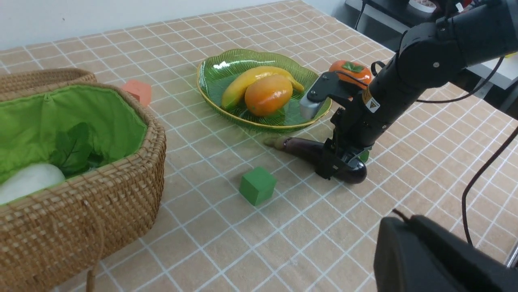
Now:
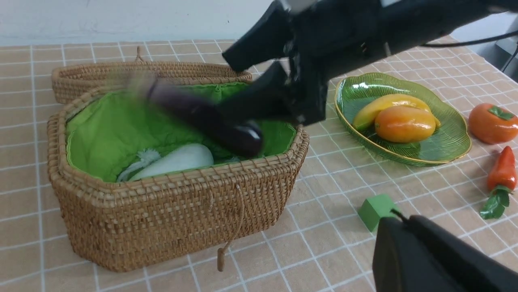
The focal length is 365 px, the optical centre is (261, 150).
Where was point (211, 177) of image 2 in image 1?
[49, 201]
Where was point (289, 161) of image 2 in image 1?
[143, 160]
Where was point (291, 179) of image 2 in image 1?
[152, 177]
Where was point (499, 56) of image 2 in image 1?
[351, 13]
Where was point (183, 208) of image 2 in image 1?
[24, 242]
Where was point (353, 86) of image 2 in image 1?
[214, 66]
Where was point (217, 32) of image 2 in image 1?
[54, 32]
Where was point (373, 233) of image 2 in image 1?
[256, 207]
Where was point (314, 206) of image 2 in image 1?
[193, 196]
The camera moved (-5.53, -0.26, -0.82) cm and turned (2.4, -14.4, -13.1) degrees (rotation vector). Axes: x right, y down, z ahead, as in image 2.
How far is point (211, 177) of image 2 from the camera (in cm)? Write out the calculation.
In image 1: (49, 201)
Lens distortion: small
With the camera's turn undone = (49, 201) rotated by (-2.4, 14.4, 13.1) degrees = (150, 176)
Disparity in x = 150 - 211 = -61 px
Pixels from centre = 150 - 261 = -111 px
Depth = (focal length * move right - pixels from centre * move ahead) / disparity = (365 * (-5.53) - (-111) * (-0.82)) / (-61) = (-2018.45 - 91.02) / (-61) = -2109.47 / (-61) = 34.6 cm
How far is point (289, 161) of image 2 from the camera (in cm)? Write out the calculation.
In image 1: (143, 160)
Lens distortion: small
With the camera's turn undone = (143, 160) rotated by (-2.4, 14.4, 13.1) degrees = (237, 159)
Disparity in x = 237 - 289 = -52 px
Pixels from centre = 237 - 261 = -24 px
Depth = (focal length * move right - pixels from centre * move ahead) / disparity = (365 * (-5.53) - (-24) * (-0.82)) / (-52) = (-2018.45 - 19.68) / (-52) = -2038.13 / (-52) = 39.2 cm
